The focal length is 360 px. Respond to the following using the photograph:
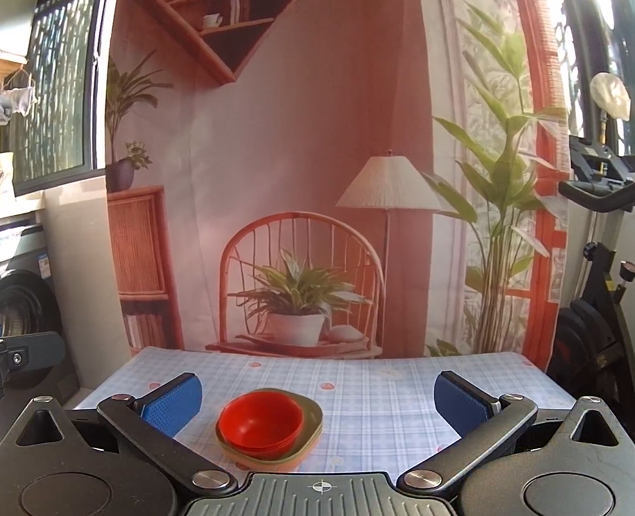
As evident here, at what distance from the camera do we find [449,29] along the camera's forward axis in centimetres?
70.6

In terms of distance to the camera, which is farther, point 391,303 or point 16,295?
point 16,295

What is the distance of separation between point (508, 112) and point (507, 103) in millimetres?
24

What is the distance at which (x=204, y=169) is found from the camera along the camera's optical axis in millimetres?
831

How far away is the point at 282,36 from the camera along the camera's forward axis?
745 mm

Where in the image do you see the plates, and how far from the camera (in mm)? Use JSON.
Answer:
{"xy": [311, 427], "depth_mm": 483}

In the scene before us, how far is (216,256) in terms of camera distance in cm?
87.4

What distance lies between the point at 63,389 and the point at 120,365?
0.339 m

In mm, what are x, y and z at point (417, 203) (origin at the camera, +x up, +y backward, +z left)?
(129, -805, -231)

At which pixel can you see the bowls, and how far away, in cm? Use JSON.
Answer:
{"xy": [260, 420], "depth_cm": 49.3}

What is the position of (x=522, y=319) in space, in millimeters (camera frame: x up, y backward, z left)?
(-152, -829, -543)

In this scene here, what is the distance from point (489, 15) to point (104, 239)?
154.4cm

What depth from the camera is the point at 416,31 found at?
71.6 cm

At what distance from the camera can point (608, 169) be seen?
2.450 feet

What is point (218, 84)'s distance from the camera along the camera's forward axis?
785mm

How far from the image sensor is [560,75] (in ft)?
2.288

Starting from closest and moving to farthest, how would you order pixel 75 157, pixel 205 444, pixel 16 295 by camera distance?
pixel 205 444 < pixel 16 295 < pixel 75 157

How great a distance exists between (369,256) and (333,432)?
0.435 m

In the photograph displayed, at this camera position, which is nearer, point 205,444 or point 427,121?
point 205,444
